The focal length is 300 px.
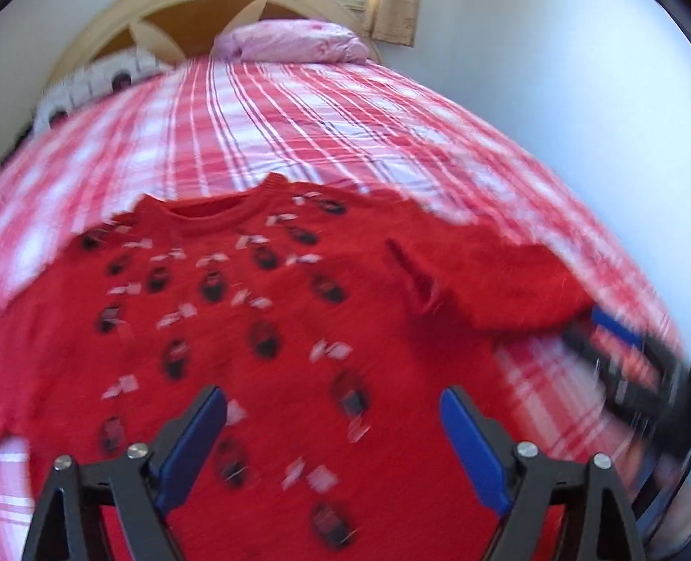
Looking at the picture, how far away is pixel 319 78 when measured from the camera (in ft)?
2.303

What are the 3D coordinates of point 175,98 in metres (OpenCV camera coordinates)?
(-0.420, -0.480, 0.563)

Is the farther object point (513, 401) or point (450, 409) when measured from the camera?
point (513, 401)

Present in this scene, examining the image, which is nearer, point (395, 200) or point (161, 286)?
point (161, 286)

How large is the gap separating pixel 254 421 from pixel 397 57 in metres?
1.956

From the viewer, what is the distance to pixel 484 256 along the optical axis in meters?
0.281

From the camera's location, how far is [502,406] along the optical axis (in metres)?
0.173

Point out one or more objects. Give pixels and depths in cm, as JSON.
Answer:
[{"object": "small red sweater", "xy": [262, 317], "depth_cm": 20.2}]

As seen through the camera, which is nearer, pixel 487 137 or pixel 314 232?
pixel 314 232

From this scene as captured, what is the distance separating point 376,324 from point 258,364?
0.085m

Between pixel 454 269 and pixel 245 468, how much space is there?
22.9 centimetres

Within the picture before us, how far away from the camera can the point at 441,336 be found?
0.668 feet

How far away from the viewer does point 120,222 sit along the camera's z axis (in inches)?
9.30

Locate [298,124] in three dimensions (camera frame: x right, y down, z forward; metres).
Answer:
(-0.075, -0.263, 0.445)

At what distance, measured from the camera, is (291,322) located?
7.93 inches

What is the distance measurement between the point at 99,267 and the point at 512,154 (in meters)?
0.722

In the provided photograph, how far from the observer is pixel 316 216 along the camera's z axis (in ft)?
0.928

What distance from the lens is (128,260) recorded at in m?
0.220
